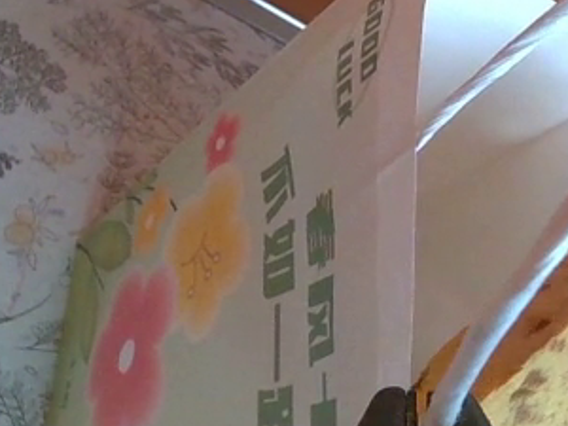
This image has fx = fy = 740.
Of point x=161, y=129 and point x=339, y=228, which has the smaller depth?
point x=339, y=228
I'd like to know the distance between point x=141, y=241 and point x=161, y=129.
approximately 14.0cm
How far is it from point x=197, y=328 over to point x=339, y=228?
approximately 8.0cm
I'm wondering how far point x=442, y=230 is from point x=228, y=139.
approximately 8.1cm
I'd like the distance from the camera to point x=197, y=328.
approximately 24.0cm
